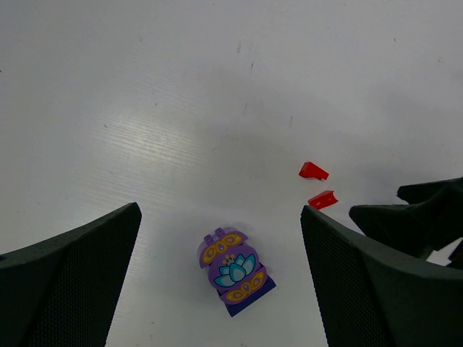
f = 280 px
Operator: Would moving right or moving left take the gripper toward the small red lego seen at <309, 171>?
Robot: right
Operator: What displacement of the purple lego seen at <240, 280>, in camera-frame left/right, up/down and forward/back, would make it coincide with the small red lego seen at <309, 171>? (Unit: m) Count left and down and forward as positive.
Robot: [-0.090, -0.125, 0.040]
